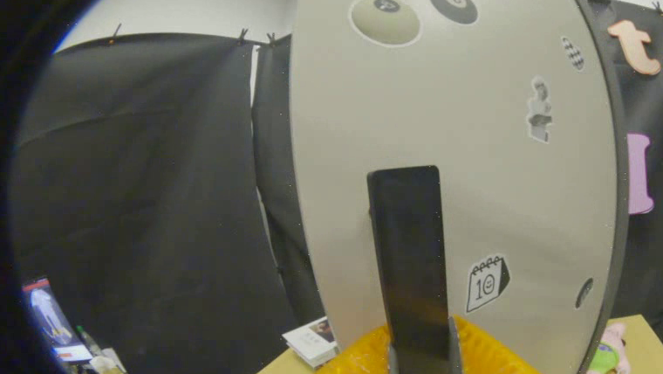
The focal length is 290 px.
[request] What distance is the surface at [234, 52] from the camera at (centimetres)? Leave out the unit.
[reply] 112.9
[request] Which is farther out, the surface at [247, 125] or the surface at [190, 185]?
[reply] surface at [247, 125]
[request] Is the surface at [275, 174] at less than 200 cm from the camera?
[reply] Yes.
